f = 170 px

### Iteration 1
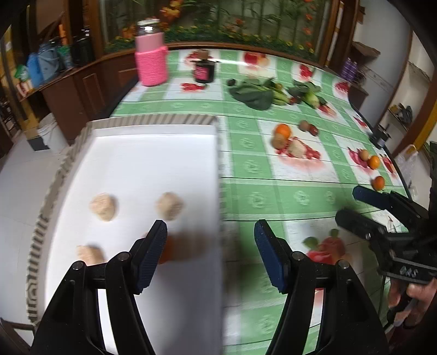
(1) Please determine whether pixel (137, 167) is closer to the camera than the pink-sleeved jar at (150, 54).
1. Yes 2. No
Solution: 1. Yes
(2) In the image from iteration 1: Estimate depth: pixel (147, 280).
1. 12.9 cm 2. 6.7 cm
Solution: 2. 6.7 cm

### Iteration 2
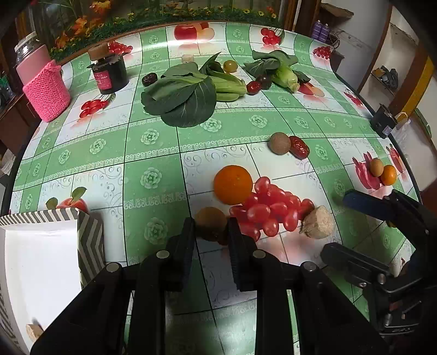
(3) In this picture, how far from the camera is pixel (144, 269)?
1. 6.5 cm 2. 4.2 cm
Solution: 1. 6.5 cm
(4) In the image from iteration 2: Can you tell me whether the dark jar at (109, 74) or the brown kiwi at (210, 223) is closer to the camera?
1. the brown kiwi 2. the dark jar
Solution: 1. the brown kiwi

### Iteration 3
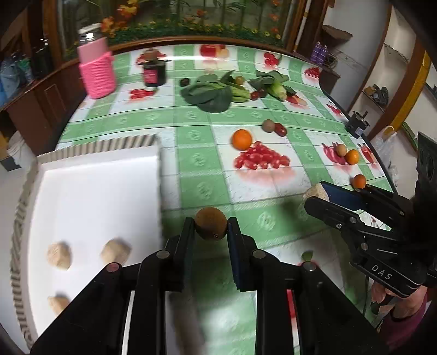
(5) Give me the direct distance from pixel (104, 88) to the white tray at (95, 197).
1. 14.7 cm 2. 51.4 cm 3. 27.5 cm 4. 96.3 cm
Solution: 3. 27.5 cm

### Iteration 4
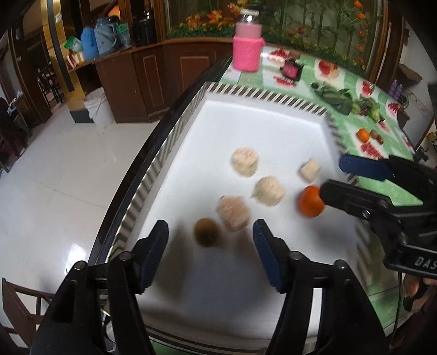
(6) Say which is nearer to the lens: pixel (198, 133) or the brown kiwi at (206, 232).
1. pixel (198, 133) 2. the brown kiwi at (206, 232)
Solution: 2. the brown kiwi at (206, 232)
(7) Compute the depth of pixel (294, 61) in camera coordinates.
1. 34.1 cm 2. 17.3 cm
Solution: 1. 34.1 cm

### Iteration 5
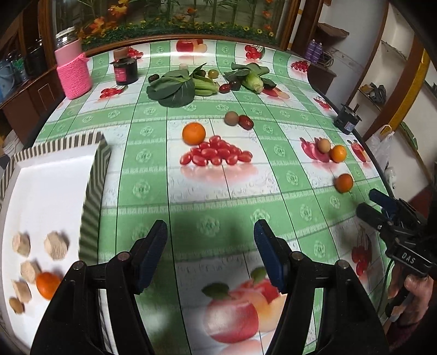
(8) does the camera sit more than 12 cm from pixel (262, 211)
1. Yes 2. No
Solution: 1. Yes

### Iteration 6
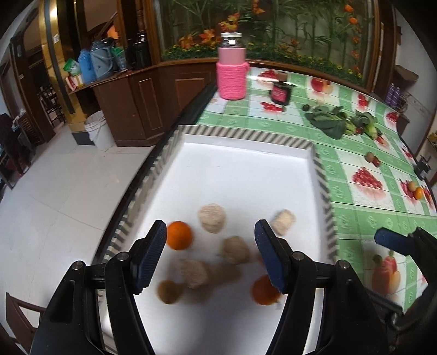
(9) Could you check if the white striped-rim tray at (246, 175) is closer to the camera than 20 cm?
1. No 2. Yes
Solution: 1. No
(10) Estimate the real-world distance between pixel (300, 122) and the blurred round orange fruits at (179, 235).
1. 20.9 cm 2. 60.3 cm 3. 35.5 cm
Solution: 3. 35.5 cm
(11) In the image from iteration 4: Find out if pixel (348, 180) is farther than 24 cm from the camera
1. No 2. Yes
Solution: 1. No
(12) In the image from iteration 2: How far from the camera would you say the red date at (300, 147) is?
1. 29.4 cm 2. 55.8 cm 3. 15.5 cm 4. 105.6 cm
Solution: 3. 15.5 cm
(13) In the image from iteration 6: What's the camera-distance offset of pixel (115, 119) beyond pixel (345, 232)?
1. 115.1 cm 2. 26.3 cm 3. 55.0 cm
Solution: 1. 115.1 cm
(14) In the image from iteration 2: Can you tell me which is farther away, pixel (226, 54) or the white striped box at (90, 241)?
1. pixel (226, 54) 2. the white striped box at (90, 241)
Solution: 1. pixel (226, 54)
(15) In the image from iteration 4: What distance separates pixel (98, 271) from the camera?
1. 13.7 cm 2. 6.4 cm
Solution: 2. 6.4 cm
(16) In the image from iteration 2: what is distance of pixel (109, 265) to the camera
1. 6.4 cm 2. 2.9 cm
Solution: 1. 6.4 cm
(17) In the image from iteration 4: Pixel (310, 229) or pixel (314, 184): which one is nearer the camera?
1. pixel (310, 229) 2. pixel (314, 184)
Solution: 1. pixel (310, 229)
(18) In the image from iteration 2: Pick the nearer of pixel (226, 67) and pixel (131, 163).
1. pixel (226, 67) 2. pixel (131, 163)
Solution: 2. pixel (131, 163)
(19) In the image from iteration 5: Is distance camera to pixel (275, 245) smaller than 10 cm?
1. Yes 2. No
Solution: 1. Yes
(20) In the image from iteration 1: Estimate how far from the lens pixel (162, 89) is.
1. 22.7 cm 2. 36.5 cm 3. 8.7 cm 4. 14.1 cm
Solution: 2. 36.5 cm
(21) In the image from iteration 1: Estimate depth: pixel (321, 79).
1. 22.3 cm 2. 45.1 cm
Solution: 2. 45.1 cm
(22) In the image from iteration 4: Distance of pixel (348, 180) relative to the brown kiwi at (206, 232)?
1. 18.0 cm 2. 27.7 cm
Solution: 1. 18.0 cm
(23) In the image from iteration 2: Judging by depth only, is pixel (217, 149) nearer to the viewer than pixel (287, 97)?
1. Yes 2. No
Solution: 1. Yes
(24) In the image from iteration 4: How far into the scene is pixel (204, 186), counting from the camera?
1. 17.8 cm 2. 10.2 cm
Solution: 1. 17.8 cm
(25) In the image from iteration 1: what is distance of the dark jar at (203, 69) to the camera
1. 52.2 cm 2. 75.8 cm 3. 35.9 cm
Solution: 3. 35.9 cm
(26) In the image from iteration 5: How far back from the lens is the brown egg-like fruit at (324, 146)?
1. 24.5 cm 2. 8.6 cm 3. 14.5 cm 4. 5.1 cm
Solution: 1. 24.5 cm
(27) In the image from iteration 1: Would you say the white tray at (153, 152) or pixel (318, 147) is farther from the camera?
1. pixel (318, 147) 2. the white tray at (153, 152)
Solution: 1. pixel (318, 147)
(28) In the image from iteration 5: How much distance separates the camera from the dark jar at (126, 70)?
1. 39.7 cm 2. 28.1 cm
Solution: 2. 28.1 cm
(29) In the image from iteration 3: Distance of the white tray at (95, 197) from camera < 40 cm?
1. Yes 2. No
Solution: 1. Yes
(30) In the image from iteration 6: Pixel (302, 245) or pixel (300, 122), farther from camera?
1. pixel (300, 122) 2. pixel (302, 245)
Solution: 1. pixel (300, 122)
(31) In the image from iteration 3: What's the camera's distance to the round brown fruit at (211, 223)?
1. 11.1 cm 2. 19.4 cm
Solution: 1. 11.1 cm
